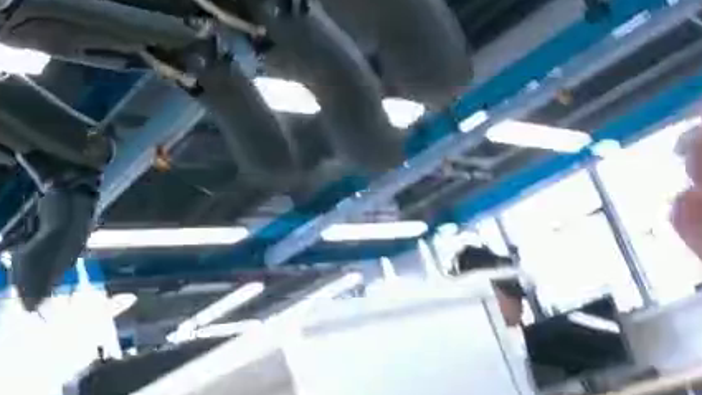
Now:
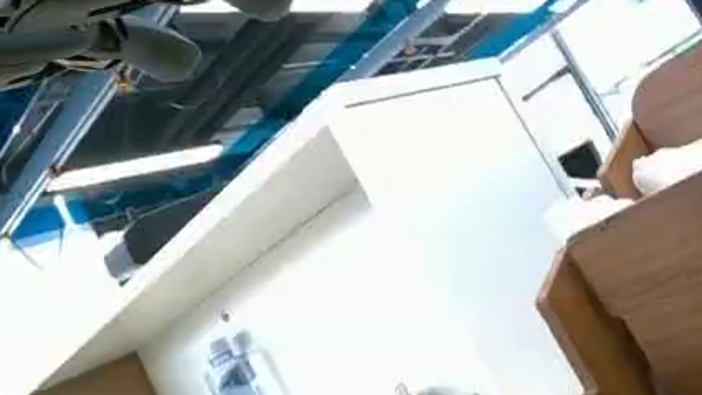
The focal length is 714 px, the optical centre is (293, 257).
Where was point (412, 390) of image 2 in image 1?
out of view
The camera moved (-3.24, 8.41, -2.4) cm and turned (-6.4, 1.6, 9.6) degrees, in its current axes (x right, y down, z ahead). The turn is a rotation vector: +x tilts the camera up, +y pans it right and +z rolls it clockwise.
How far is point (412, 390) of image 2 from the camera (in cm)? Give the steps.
In image 1: out of view, so can't triangulate
Depth ≈ 63.0 cm
